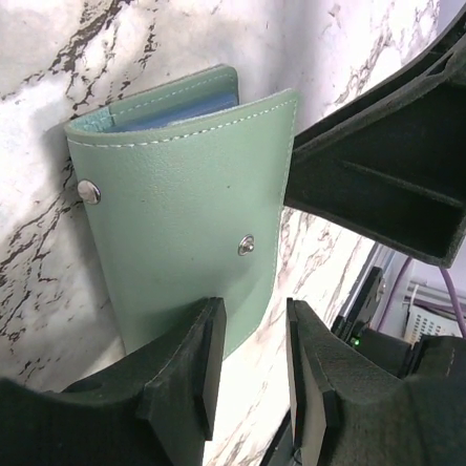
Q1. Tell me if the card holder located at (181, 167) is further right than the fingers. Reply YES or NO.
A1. NO

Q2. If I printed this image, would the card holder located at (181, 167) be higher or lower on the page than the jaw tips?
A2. higher

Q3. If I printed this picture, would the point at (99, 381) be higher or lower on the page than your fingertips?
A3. lower

